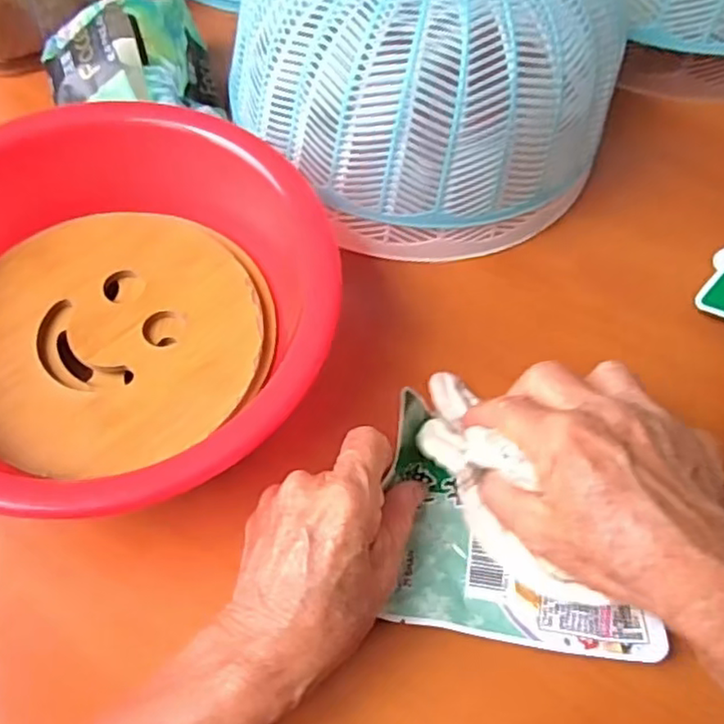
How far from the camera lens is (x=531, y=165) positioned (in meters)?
0.39

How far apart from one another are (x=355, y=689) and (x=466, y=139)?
0.28 metres

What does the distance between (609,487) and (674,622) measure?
0.05 meters

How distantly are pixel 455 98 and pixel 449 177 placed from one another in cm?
4.1

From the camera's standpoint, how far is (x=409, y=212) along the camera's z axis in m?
0.39

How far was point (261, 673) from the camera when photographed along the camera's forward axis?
0.785 feet

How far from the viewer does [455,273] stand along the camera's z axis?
1.347 ft

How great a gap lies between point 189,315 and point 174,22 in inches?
8.50

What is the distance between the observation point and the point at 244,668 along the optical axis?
0.24 m

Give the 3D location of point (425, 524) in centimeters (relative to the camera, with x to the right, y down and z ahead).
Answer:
(3.0, 8.2, 32.7)

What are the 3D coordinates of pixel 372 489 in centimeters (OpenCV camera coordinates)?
(0.3, 5.3, 26.9)

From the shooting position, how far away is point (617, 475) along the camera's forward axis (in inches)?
10.23

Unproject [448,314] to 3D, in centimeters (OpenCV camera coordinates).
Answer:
(4.8, -2.5, 39.5)

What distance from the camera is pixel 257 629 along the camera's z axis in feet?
0.82

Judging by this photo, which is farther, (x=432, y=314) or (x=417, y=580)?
(x=432, y=314)

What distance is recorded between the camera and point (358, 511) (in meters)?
0.26

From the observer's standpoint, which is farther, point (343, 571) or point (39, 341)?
point (39, 341)

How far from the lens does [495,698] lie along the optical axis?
0.941 feet

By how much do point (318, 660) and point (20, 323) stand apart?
22.9cm

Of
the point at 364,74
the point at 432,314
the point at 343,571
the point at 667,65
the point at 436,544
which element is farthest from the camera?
the point at 667,65

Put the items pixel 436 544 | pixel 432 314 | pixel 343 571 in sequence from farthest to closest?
pixel 432 314 → pixel 436 544 → pixel 343 571

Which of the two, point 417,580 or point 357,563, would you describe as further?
point 417,580

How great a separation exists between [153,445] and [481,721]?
0.20 meters
